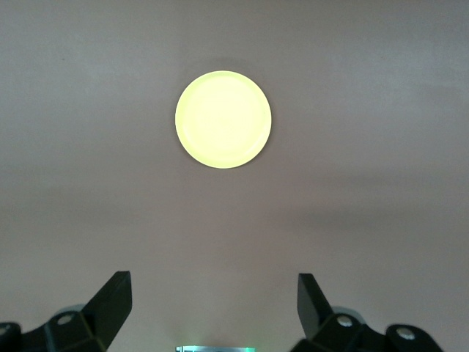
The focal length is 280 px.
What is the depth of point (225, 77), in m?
0.538
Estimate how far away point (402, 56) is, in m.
0.534
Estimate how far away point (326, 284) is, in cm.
64.4
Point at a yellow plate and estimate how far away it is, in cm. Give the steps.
Position in the image: (223, 116)
Edge pixels: (223, 71), (223, 168)
Size in pixels = 168 - 71 = 97 px
True size ~ 18.6 cm
Distance from the camera = focal length * true size / size in pixels = 280 * 18.6 / 97 = 53.7 cm
